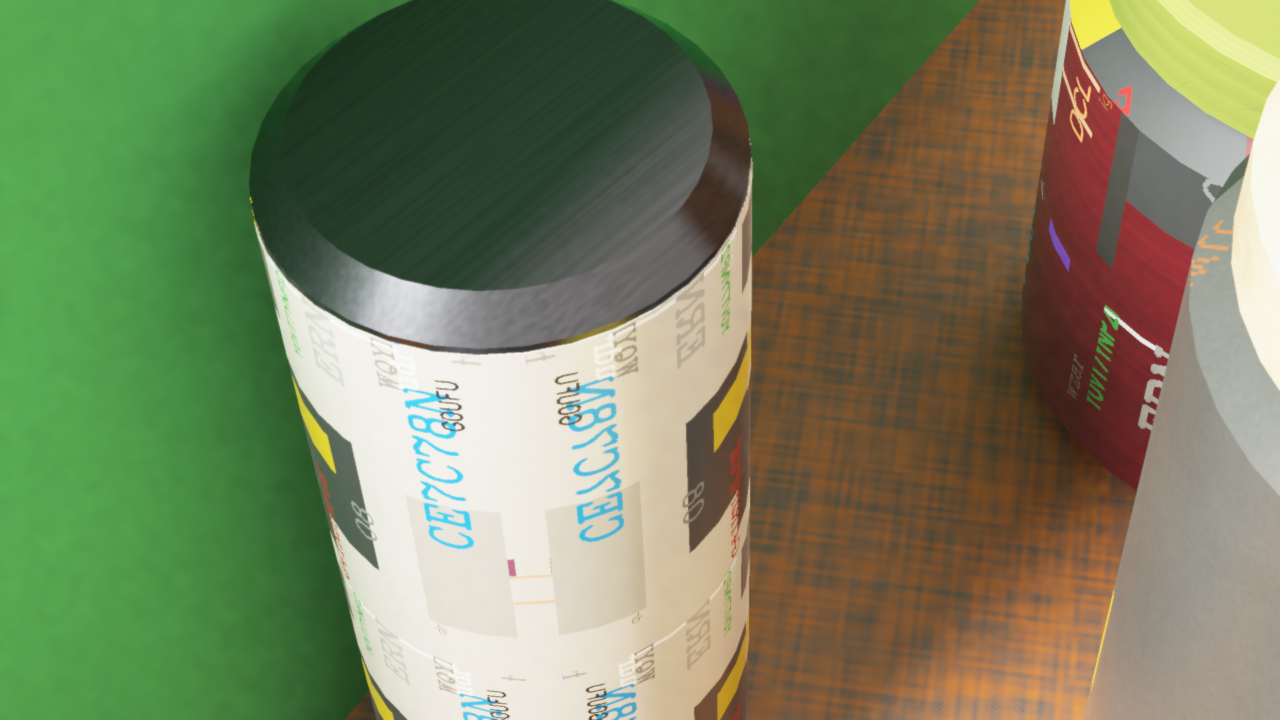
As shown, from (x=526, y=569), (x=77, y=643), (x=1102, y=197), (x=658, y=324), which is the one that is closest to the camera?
(x=658, y=324)

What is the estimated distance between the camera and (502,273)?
0.725ft

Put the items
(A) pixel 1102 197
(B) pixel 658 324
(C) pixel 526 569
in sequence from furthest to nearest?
(A) pixel 1102 197, (C) pixel 526 569, (B) pixel 658 324

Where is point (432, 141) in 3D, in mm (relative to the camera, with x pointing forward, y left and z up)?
(233, 22, 23)

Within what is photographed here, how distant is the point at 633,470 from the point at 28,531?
7.0 cm

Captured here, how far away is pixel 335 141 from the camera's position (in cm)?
23.3

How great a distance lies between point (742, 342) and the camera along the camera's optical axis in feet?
0.817

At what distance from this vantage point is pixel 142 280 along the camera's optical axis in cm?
25.0

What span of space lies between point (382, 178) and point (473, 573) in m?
0.048

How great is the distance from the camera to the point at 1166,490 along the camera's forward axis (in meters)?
0.245

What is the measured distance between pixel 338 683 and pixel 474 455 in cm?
11.3

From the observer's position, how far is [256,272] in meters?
0.269

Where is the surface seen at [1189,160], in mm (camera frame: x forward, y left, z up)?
(304, -74, 27)

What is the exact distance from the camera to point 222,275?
0.863 feet

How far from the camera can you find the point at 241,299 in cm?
26.9

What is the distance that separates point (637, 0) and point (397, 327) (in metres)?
0.112

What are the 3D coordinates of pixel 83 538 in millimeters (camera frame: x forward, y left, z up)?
(263, 65, -21)

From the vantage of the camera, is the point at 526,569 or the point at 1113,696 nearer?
the point at 526,569

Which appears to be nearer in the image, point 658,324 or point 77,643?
point 658,324

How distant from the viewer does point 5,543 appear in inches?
9.86

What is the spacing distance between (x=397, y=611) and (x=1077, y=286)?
0.425ft

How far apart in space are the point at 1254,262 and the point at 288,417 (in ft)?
0.423
